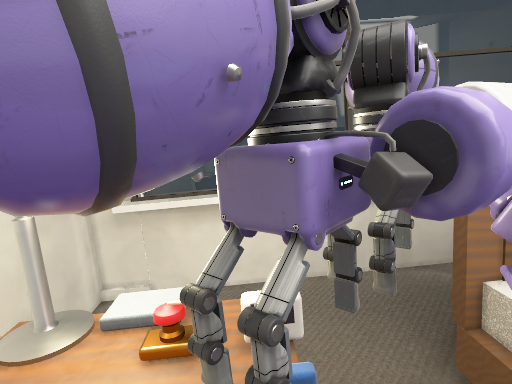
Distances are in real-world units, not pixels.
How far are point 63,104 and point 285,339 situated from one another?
0.152m

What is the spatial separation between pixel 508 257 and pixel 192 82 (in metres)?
1.691

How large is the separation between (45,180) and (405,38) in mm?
349

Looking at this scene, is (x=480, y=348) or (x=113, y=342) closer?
(x=113, y=342)

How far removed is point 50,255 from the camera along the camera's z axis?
202.8cm

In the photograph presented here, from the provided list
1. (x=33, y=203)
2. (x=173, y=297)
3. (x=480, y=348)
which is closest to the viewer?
(x=33, y=203)

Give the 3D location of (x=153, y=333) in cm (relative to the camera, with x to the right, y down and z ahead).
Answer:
(-22.7, 31.4, 71.0)

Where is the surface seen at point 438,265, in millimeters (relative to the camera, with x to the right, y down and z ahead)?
(1570, 632, 2753)

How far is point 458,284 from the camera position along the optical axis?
1.429 m

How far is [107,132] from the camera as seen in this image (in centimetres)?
8.1

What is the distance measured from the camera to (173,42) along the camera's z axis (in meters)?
0.084

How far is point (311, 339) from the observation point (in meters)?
1.918

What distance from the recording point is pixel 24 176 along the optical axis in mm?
81

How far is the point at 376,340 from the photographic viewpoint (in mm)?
1857

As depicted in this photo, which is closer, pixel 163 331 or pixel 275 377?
pixel 275 377

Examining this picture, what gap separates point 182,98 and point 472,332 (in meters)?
1.743

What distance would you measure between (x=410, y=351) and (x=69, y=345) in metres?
1.703

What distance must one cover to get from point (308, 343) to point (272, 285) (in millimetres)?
1925

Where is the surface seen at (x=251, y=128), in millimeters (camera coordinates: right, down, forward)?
(-2, -30, 150)

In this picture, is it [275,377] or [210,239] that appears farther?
[210,239]

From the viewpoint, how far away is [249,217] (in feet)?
0.684

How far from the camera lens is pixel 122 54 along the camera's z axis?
74mm

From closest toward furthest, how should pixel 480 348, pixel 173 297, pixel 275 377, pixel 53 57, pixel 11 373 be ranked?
1. pixel 53 57
2. pixel 275 377
3. pixel 11 373
4. pixel 173 297
5. pixel 480 348
